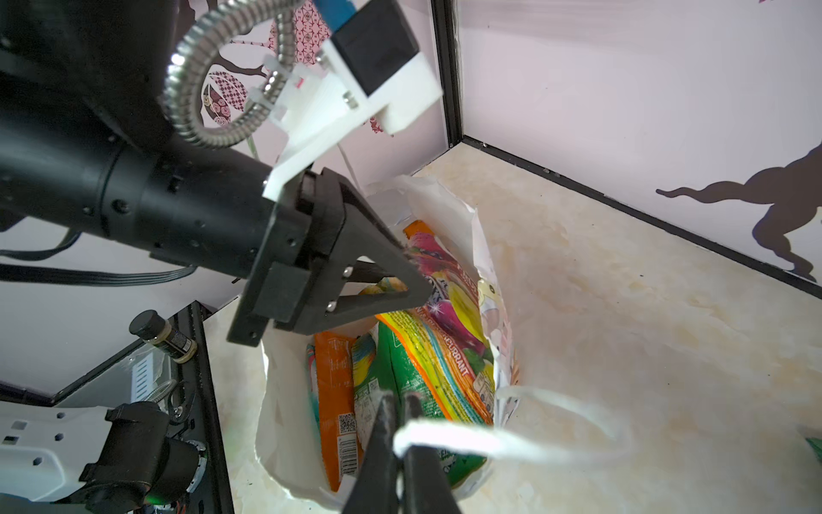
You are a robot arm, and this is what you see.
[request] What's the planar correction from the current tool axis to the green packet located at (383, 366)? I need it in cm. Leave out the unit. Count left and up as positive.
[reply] (1.7, -11.5)
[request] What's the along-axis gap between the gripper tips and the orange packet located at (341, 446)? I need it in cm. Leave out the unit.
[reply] 8.8
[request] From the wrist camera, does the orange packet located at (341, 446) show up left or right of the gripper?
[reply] left
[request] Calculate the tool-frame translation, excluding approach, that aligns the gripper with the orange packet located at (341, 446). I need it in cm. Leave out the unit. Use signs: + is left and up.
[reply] (5.3, -16.8)
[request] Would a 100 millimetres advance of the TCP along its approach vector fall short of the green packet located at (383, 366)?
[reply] yes
